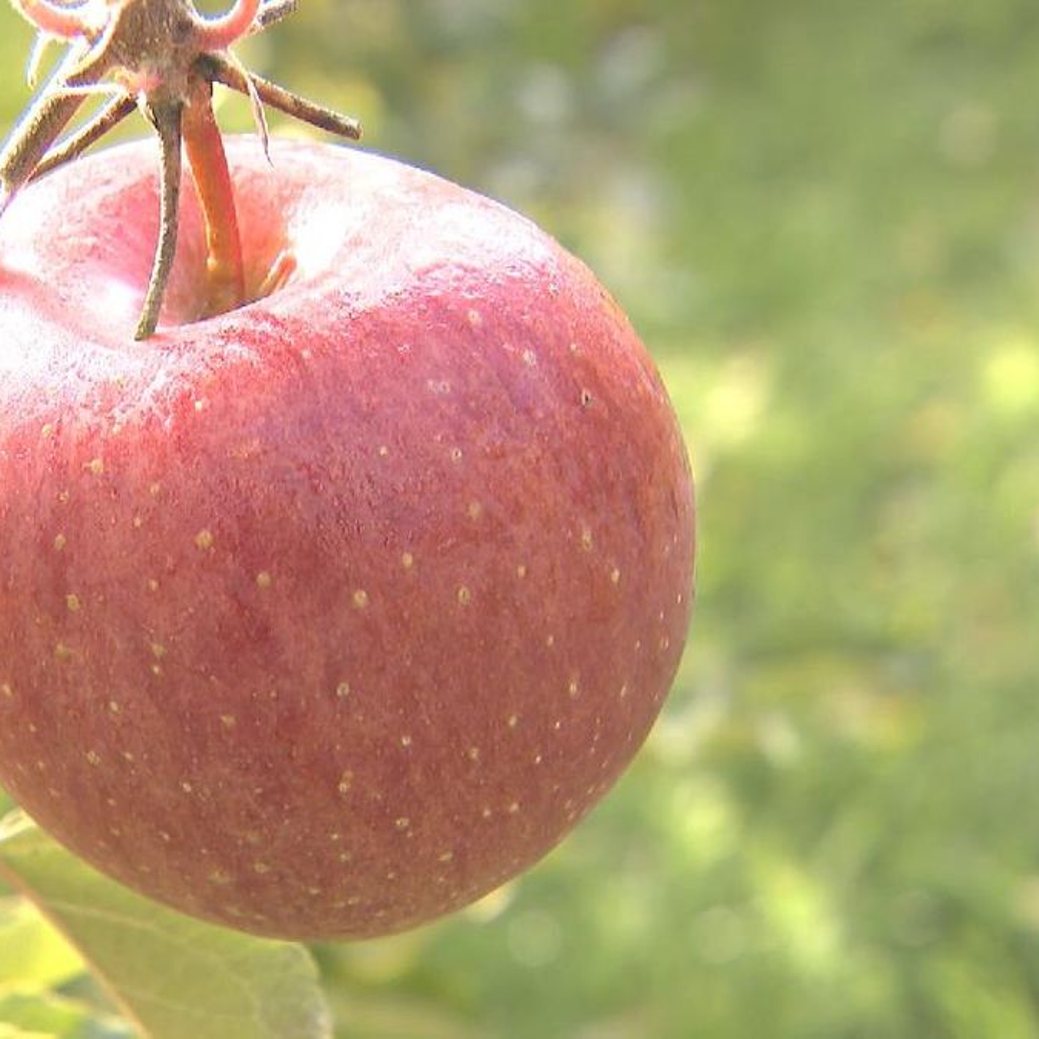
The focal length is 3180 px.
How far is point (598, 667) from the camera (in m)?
0.333
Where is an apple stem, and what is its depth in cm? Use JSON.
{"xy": [168, 211], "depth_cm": 31.7}
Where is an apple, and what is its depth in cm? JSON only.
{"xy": [291, 539], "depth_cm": 31.7}
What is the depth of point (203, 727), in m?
0.323
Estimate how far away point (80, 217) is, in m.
0.352
